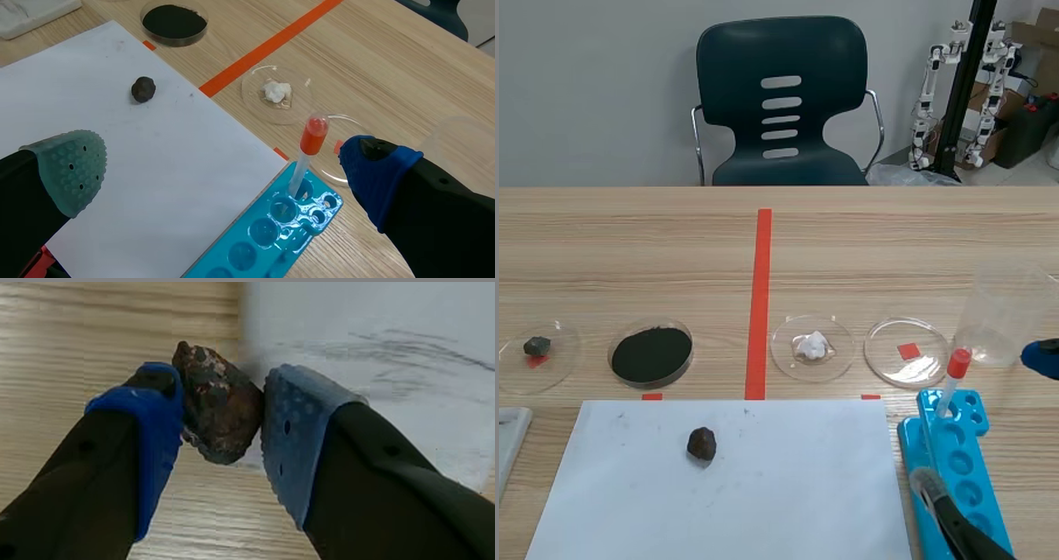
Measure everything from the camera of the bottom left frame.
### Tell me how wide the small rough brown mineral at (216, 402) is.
2.0 cm.

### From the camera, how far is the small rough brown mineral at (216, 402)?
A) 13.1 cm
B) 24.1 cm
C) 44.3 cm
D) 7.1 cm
A

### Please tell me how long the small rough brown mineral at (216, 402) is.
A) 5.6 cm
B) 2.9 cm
B

